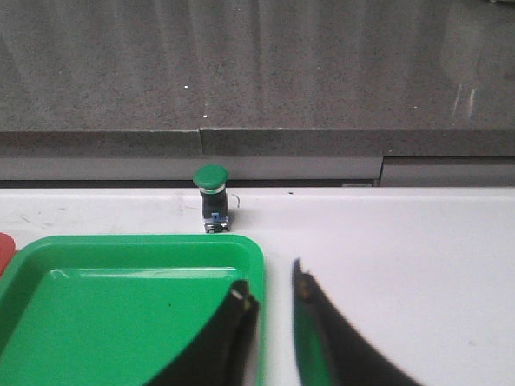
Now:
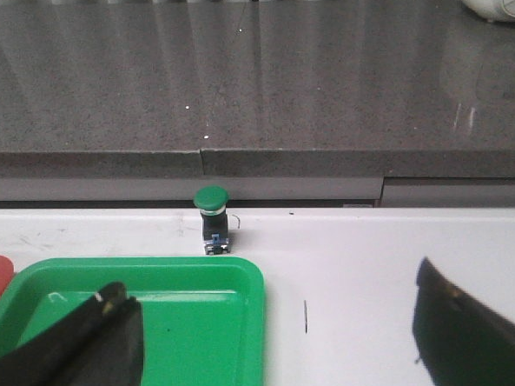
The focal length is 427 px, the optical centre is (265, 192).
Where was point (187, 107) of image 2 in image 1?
[185, 86]
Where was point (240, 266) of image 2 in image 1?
[239, 243]
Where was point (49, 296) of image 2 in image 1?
[51, 272]
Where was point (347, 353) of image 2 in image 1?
hidden
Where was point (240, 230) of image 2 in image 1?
[240, 209]
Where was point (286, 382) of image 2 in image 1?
[285, 356]
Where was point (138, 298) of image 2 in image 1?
[140, 275]
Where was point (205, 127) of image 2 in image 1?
[204, 106]
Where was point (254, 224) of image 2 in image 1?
[254, 203]
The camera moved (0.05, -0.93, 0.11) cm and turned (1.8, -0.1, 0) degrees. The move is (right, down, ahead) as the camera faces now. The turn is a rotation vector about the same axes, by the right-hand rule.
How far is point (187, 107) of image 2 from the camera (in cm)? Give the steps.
Match in image 1: (185, 86)
Lens distortion: small
With the camera's turn undone = (185, 86) rotated by (-1.8, 0.1, 0) degrees = (186, 100)
Disparity in y = 100 − 107 = -7 px, too small to triangulate
Depth by eye ≈ 59.7 cm
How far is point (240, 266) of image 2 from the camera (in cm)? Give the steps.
Match in image 1: (239, 243)
Lens distortion: small
With the camera's turn undone = (239, 243) rotated by (-1.8, 0.1, 0) degrees = (240, 257)
Disparity in y = 257 − 266 = -9 px, too small to triangulate
Depth by eye ≈ 44.8 cm
